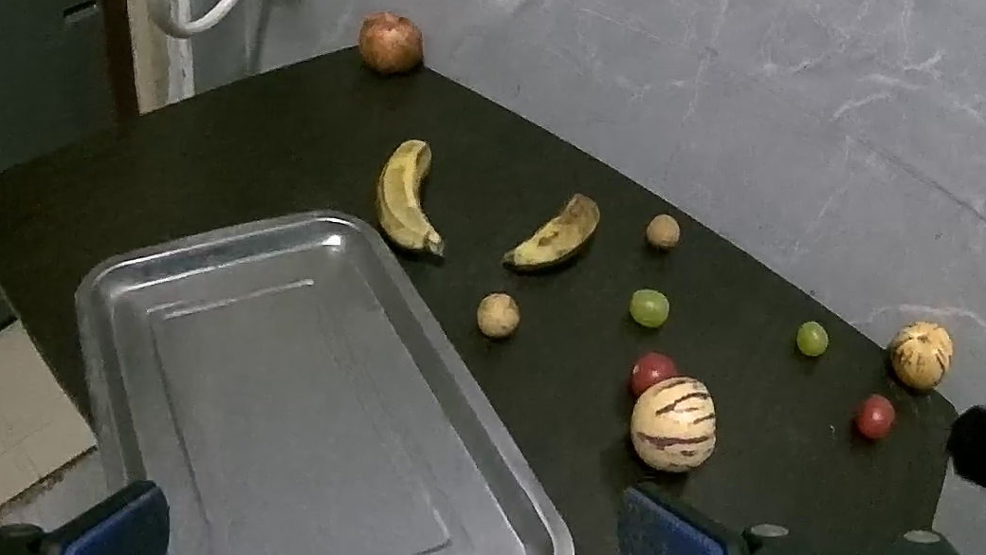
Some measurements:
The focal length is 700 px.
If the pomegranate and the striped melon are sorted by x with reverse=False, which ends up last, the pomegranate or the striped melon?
the striped melon
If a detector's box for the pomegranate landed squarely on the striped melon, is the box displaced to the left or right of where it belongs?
right
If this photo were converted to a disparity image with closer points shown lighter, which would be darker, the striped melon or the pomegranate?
the pomegranate
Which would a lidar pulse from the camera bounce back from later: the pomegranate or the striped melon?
the pomegranate
